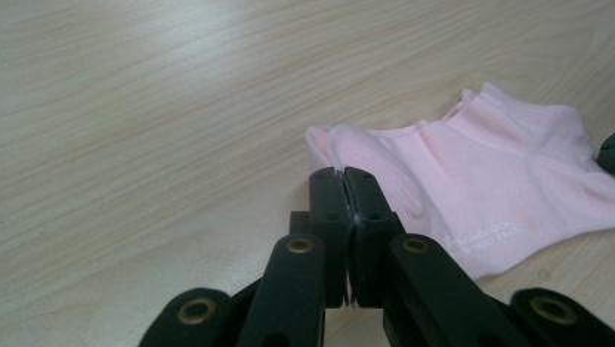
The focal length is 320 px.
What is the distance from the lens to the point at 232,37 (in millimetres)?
201

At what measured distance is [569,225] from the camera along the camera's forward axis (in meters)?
0.158

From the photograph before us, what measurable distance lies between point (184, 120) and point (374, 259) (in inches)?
5.14

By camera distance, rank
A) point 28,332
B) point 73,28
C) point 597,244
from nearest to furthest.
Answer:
point 28,332
point 597,244
point 73,28

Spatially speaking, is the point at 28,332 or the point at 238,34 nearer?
the point at 28,332

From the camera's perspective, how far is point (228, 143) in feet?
0.541

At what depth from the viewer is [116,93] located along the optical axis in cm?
17.0

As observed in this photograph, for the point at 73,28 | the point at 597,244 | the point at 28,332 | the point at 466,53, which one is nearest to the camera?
the point at 28,332

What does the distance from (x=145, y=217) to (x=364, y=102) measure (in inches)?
5.16

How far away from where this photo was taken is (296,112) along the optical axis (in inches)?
7.07

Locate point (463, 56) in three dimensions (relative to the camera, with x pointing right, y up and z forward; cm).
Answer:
(10.8, 8.1, 22.1)

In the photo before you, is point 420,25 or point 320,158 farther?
point 420,25

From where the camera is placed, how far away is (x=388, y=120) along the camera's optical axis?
0.185m

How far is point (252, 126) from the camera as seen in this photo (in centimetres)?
17.2

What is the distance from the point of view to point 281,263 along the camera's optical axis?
2.61 inches

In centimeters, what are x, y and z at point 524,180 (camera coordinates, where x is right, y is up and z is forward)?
(11.2, -0.4, 16.4)

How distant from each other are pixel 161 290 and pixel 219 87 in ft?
0.359

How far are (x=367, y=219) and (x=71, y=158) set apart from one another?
14.6 centimetres

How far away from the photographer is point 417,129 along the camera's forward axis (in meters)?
0.175

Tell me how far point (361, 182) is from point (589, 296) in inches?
5.43

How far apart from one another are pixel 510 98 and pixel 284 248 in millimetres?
179

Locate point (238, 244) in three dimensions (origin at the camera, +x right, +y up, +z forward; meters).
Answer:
(-0.030, -0.031, 0.141)

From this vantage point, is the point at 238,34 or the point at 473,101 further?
the point at 238,34
